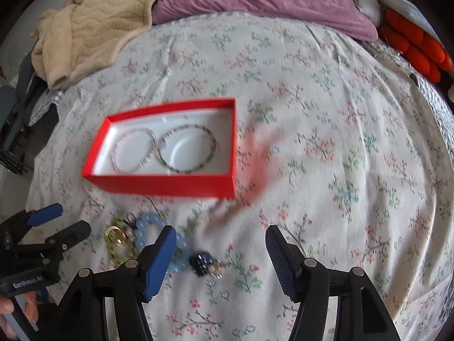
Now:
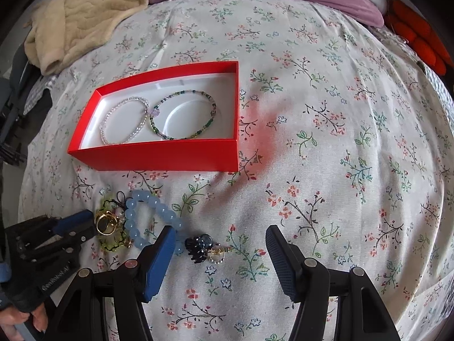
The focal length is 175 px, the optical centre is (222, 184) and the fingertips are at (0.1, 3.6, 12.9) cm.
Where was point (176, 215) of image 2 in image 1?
[181, 235]
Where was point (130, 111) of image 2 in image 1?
[139, 141]
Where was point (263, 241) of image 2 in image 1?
[257, 257]
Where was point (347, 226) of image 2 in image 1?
[334, 244]
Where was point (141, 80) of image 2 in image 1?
[148, 112]
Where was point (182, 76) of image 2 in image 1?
[185, 111]
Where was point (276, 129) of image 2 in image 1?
[269, 159]
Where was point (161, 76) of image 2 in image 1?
[166, 110]
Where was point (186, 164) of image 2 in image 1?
[190, 192]
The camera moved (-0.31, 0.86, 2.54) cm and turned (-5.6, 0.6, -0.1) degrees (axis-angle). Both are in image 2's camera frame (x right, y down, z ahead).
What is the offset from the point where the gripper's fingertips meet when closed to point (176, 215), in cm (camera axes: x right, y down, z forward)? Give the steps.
Same point in image 1: (181, 235)
Lens distortion: small
Corrected for the turn = (181, 235) rotated by (5.6, -0.6, 0.1) degrees = (180, 217)
Shift in x = 180 - 176 = 4 px, too small to triangulate
Depth by eye ≈ 16.1 cm
Right of the camera ≈ -4.4 cm
Down from the camera ≈ 3.0 cm
Offset = (right, down, depth) - fingertips = (-4.4, 3.0, 16.1) - (0.1, 3.6, 12.9) = (-4.5, -0.6, 3.2) cm
Between the fingers? no
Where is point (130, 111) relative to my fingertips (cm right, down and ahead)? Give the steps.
Same point in image 1: (139, 141)
Lens distortion: too large to triangulate
Depth by eye ≈ 16.0 cm
Right of the camera ≈ -10.1 cm
Down from the camera ≈ -8.0 cm
Offset = (right, down, depth) - fingertips = (-10.1, -8.0, 16.0) - (0.1, 3.6, 12.9) = (-10.2, -11.6, 3.1) cm
Between the fingers? no
